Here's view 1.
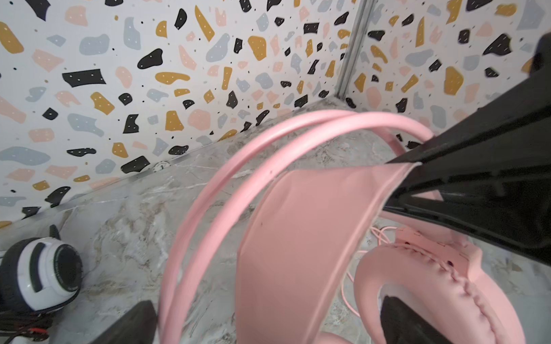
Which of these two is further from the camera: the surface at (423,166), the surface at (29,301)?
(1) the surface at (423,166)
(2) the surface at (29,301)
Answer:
2
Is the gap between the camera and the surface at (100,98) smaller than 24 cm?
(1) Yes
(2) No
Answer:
2
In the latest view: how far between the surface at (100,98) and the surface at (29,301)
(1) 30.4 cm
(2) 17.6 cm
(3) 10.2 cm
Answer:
1
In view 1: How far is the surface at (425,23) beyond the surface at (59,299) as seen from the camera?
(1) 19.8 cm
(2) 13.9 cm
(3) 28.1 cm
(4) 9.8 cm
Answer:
3
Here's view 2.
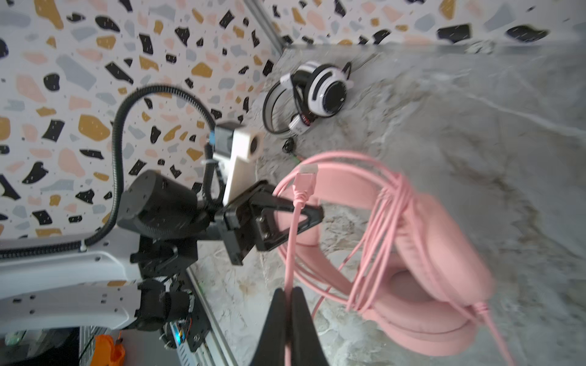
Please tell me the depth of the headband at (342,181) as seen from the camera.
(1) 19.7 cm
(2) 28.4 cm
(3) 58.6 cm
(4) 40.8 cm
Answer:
1
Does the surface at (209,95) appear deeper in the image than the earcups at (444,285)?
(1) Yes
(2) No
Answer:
1
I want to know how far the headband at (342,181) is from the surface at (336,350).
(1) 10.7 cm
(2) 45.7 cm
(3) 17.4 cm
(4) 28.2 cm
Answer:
4
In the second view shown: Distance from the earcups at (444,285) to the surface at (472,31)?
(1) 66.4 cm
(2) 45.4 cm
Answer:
2
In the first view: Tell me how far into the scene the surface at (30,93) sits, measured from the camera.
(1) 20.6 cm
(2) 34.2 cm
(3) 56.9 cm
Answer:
2
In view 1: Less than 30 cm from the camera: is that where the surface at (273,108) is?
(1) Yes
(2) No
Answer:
2
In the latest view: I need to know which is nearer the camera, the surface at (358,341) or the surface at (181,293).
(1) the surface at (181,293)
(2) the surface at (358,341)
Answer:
2
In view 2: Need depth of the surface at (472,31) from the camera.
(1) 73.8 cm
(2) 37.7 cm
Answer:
2
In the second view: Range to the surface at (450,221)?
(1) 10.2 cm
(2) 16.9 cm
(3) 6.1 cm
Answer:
2
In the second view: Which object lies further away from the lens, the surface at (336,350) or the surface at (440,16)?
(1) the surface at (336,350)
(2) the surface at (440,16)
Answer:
2
